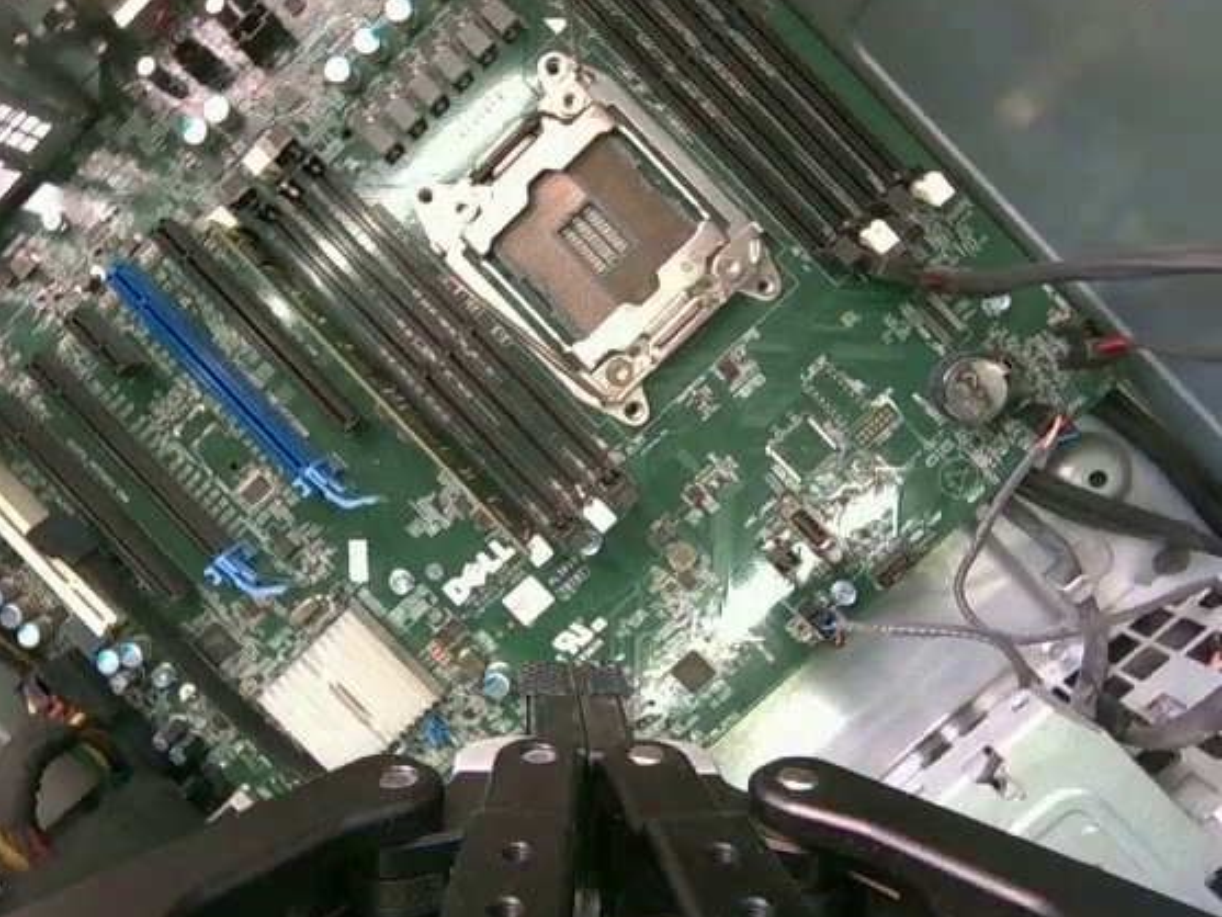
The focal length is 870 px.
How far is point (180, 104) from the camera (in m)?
0.280
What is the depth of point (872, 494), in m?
0.272
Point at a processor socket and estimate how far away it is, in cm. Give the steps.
Location: (595, 238)
Opposite edges: (500, 145), (691, 332)
Size in the image = sqrt((691 - 500)**2 + (332 - 145)**2) = 267 px
Actual size ~ 8.3 cm
Depth = focal length * actual size / size in the image = 870 * 8.3 / 267 = 27.0 cm
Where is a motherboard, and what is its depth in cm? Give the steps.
Location: (444, 338)
Opposite edges: (133, 700), (813, 31)
Size in the image = sqrt((813 - 133)**2 + (700 - 31)**2) = 954 px
Actual size ~ 31.2 cm
Depth = focal length * actual size / size in the image = 870 * 31.2 / 954 = 28.5 cm
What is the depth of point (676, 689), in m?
0.281
